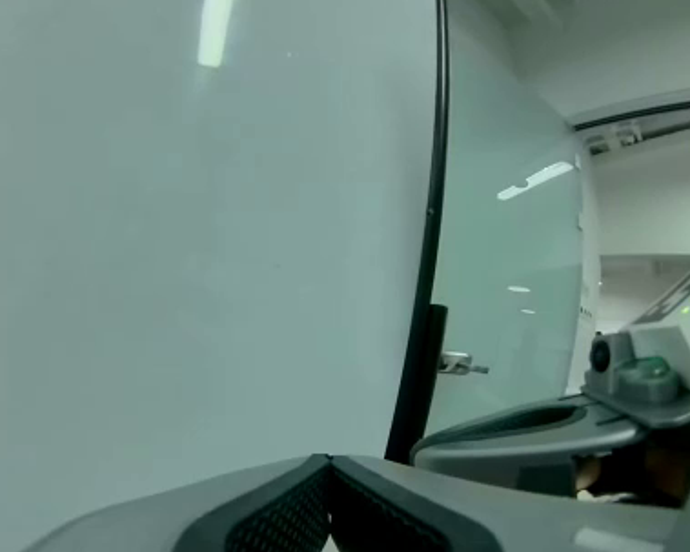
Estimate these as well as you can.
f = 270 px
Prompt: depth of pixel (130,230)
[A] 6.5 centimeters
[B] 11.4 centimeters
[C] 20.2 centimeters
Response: C

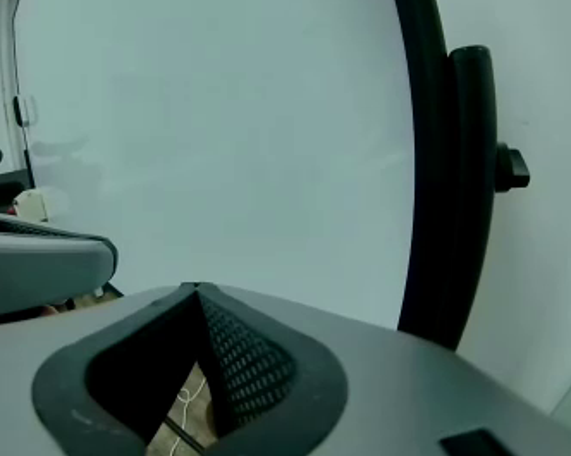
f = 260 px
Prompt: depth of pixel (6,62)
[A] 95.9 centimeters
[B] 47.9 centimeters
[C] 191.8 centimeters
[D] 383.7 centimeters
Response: A

